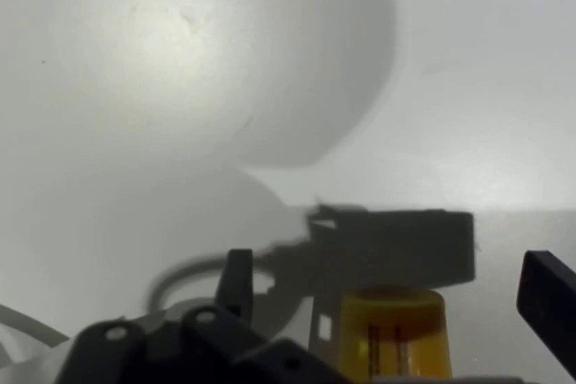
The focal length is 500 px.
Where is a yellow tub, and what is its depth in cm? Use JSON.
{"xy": [394, 335], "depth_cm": 16.9}
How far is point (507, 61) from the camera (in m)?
0.197
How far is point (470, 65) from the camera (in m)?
0.198
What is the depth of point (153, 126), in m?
0.206
